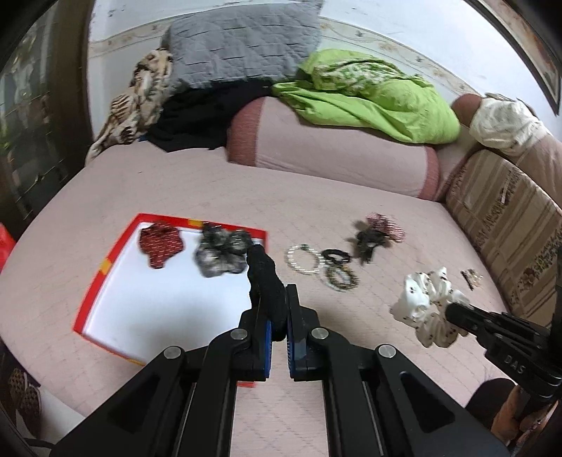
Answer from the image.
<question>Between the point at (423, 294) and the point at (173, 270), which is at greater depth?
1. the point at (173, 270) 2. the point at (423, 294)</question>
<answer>1</answer>
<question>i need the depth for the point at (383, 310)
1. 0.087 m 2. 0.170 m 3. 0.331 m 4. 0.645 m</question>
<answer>3</answer>
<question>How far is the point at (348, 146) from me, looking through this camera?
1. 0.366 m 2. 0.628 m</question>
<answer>2</answer>
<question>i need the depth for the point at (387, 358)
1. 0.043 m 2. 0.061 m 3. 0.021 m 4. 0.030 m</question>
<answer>2</answer>
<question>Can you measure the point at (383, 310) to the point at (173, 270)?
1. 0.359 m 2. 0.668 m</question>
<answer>1</answer>
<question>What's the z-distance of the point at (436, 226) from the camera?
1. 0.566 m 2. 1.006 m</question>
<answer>1</answer>
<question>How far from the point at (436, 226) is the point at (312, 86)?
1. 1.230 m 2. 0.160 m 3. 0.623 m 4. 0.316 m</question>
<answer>3</answer>
